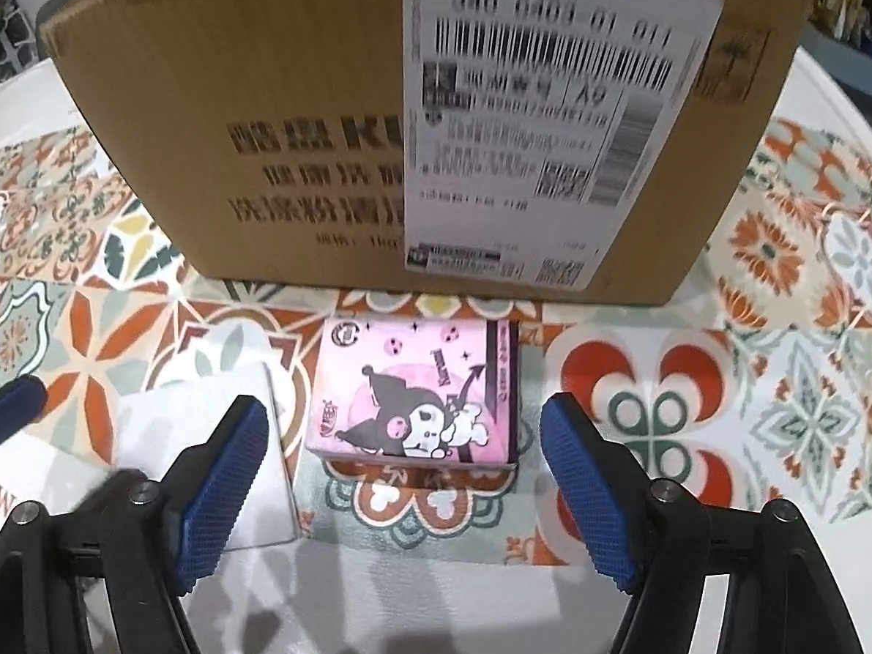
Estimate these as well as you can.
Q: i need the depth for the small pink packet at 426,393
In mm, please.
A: 143
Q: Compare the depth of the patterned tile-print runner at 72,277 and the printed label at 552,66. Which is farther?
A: patterned tile-print runner
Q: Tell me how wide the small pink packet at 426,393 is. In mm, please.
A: 69
